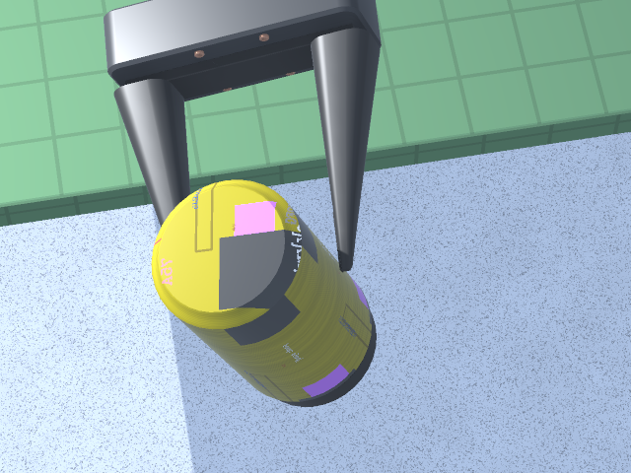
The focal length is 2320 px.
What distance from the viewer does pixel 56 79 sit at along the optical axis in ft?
5.089

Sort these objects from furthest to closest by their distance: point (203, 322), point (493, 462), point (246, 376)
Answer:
1. point (493, 462)
2. point (246, 376)
3. point (203, 322)

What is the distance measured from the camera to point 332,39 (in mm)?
1124

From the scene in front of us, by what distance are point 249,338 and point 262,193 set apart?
6.6cm

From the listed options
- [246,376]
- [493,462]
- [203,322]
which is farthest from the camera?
[493,462]

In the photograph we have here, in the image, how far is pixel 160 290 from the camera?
1050 mm

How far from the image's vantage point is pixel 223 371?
7.347 feet

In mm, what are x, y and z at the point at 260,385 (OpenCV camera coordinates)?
(-26, 72, 1117)

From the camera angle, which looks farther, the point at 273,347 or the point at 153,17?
the point at 153,17

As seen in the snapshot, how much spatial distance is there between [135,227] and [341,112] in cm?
121.8

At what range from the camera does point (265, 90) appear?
1.546 metres

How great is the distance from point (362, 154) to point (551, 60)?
467 mm

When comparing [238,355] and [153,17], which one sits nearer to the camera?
[238,355]

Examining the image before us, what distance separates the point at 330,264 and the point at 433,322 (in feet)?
3.901

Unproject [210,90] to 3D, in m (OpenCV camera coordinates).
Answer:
(-0.053, -0.074, 1.165)

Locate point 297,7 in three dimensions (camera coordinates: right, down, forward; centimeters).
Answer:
(-0.9, -11.1, 112.6)

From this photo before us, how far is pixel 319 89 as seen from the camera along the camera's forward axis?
3.678ft

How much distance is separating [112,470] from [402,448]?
0.903 ft

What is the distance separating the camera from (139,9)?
1.154 meters

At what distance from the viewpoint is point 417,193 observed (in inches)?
91.76

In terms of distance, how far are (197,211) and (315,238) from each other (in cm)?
5.6

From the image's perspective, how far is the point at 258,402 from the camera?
222.4 cm

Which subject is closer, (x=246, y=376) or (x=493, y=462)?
(x=246, y=376)
